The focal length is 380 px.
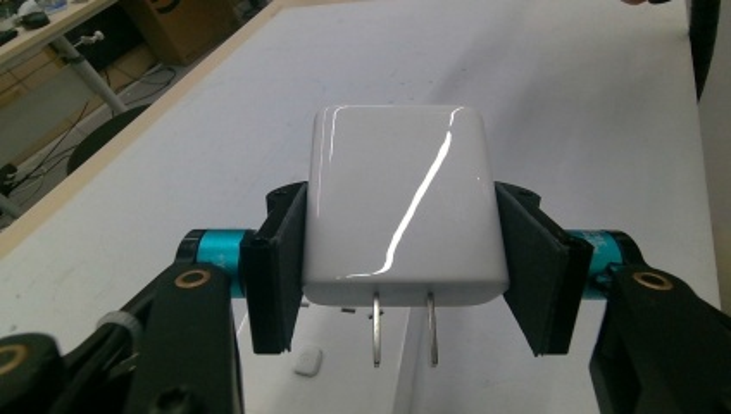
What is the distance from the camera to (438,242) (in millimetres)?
78

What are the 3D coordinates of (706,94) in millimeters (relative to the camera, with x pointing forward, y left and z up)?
(269, -246, 82)

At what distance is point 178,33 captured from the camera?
7.367 feet

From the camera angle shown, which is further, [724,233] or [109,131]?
[109,131]

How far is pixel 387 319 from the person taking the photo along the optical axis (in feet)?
0.579

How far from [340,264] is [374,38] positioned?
416mm

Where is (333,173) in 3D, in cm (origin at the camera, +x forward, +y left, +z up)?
(8.6, 0.7, 0.8)

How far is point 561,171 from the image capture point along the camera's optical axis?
24.5 cm

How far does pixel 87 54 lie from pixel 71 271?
2396 mm

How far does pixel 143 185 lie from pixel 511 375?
350mm

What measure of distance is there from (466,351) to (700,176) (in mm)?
175

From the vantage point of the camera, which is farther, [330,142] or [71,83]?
[71,83]

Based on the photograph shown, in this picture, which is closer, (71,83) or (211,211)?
(211,211)

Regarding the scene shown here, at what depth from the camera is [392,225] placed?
0.261ft

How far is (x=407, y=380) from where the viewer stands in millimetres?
174

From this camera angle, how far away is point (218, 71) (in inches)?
19.30

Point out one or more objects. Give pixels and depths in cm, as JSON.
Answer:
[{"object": "plug-in charger", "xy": [400, 202], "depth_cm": 8.2}]

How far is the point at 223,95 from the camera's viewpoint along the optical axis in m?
0.440
